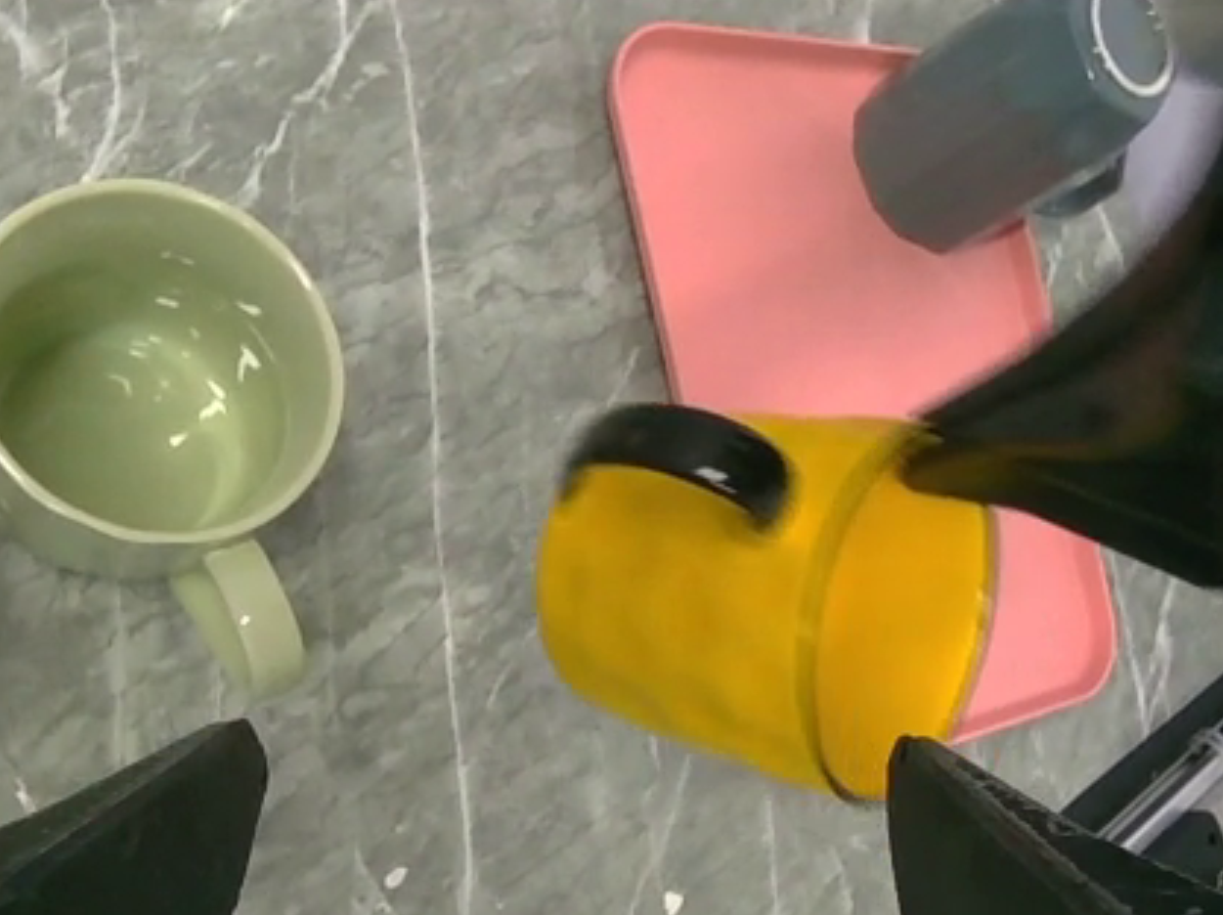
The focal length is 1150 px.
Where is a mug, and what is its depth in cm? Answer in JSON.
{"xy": [752, 590], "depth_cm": 23.6}
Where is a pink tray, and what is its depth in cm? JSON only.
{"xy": [790, 306], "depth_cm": 47.9}
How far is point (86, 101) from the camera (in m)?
0.350
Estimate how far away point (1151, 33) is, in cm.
43.6
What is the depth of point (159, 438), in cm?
34.9
